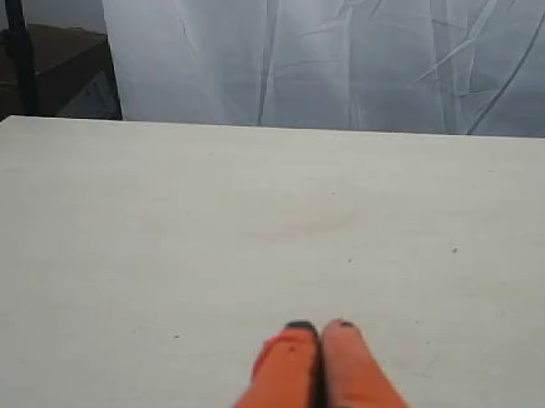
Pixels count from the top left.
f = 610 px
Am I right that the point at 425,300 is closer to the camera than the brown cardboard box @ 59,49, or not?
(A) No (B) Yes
B
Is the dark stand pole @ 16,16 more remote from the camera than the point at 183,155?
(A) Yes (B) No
A
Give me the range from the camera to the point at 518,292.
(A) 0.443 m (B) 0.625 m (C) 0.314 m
A
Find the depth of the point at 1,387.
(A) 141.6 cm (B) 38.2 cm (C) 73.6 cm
B
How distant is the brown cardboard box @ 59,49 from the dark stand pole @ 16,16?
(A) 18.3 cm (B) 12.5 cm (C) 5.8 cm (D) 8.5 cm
B
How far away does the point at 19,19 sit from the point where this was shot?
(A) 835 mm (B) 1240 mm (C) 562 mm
A
